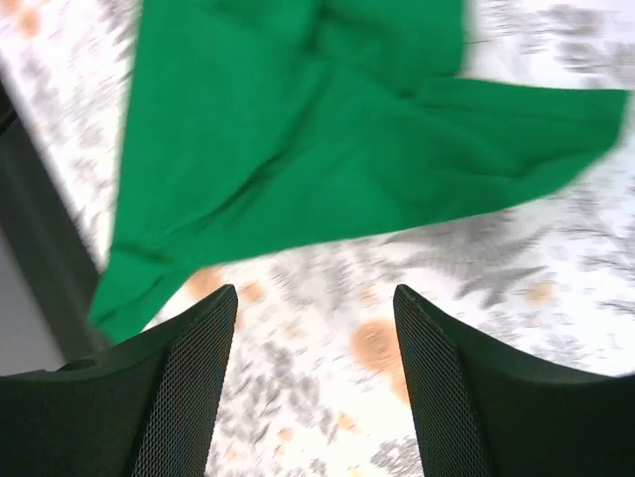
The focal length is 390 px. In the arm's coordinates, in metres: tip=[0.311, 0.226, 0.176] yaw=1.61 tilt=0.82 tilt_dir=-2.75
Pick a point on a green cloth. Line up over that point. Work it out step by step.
Green cloth: pixel (298, 129)
Where the gripper would land: (389, 246)
Gap right in the picture: about -0.066 m
Gap up in the picture: about 0.087 m
Picture right, in the arm's axes = (cos(yaw), sin(yaw)) = (cos(1.61), sin(1.61)) = (-0.039, 0.999)
Picture up, in the arm's axes = (-sin(yaw), cos(yaw)) = (-0.999, -0.039)
Move = gap right * picture right + gap up * picture up = -0.066 * (-0.039, 0.999) + 0.087 * (-0.999, -0.039) = (-0.084, -0.069) m
New position = tip + move = (0.311, 0.226) + (-0.084, -0.069) = (0.227, 0.157) m
Length of the move = sqrt((-0.084)^2 + (-0.069)^2) = 0.109 m
Lined up already (within 0.02 m)? 0.109 >= 0.02, so no
